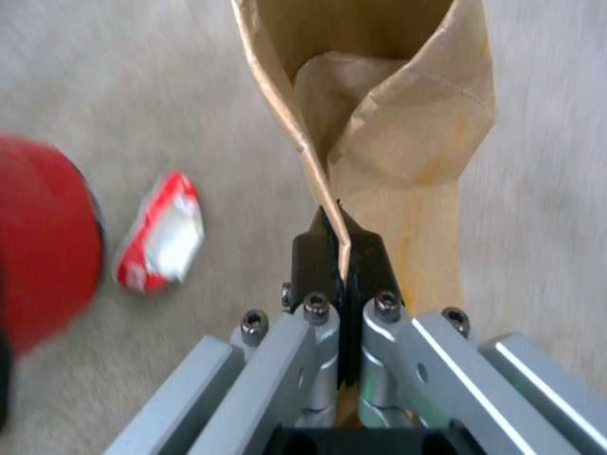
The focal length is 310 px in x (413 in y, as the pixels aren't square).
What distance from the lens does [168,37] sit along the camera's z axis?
67.5cm

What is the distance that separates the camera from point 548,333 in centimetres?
43.9

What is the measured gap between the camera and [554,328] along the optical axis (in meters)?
0.44

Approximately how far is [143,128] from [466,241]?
1.969 feet

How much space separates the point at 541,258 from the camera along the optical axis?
476mm

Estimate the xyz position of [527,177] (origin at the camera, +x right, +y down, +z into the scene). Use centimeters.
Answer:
(37.9, -6.2, 52.2)

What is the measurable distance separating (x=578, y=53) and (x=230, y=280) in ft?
2.41

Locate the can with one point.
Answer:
[45, 240]

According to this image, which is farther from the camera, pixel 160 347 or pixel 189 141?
pixel 189 141

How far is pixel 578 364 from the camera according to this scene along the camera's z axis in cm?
42.4

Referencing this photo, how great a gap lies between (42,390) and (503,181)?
0.76 meters

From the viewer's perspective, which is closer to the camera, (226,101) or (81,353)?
(81,353)

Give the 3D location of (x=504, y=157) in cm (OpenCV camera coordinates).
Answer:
(34.9, -9.0, 53.7)

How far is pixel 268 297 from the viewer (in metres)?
0.48

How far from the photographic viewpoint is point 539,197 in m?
0.51

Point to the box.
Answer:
(379, 127)

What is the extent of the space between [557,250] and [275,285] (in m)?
0.44

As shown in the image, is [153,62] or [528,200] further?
[153,62]

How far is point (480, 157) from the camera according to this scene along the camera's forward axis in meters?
0.54
